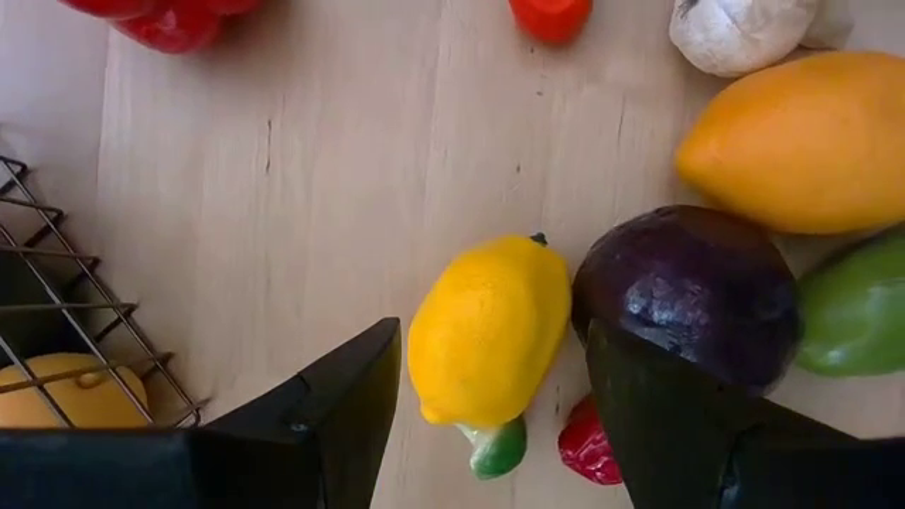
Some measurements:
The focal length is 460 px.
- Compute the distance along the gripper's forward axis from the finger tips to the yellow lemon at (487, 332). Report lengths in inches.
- Roughly 0.9in.
